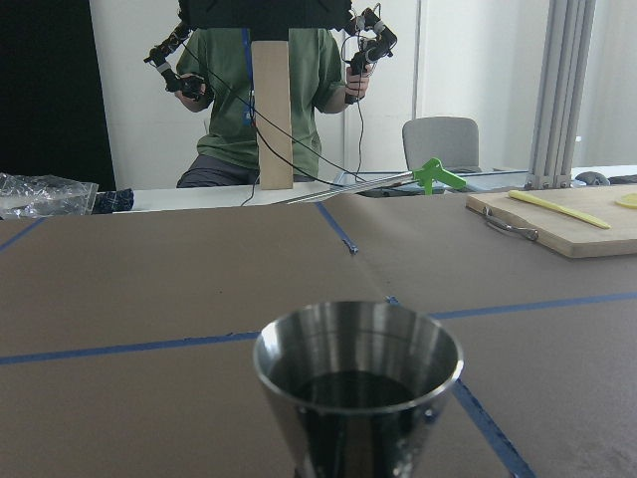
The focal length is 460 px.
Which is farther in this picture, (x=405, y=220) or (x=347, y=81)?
(x=347, y=81)

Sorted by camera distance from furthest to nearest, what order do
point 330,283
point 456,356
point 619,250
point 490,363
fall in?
point 619,250
point 330,283
point 490,363
point 456,356

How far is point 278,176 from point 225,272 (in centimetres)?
87.3

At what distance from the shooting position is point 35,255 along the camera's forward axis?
20.52 inches

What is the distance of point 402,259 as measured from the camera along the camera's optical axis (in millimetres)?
490

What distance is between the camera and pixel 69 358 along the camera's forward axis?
0.321 meters

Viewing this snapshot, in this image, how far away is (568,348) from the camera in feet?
1.052

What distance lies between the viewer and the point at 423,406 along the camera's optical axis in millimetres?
96

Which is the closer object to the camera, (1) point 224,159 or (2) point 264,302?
(2) point 264,302

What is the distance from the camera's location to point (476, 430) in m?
0.247

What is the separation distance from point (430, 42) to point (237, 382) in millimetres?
2673

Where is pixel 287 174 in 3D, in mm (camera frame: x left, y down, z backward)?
(90, -190, -1313)

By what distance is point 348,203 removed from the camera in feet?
2.362

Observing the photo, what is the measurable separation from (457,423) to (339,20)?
1.203 meters

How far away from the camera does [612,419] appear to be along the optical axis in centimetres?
25.2

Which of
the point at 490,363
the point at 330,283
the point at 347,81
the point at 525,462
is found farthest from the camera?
the point at 347,81

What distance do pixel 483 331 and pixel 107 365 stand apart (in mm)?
267

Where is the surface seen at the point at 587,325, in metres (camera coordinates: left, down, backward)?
(-0.203, 0.063, -0.350)

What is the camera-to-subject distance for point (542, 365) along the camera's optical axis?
0.301 m

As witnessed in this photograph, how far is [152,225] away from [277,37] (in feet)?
2.599

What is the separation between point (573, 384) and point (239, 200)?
39.34 inches

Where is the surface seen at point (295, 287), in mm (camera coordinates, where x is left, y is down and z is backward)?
(22, 42, -428)

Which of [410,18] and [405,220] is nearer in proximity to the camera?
[405,220]
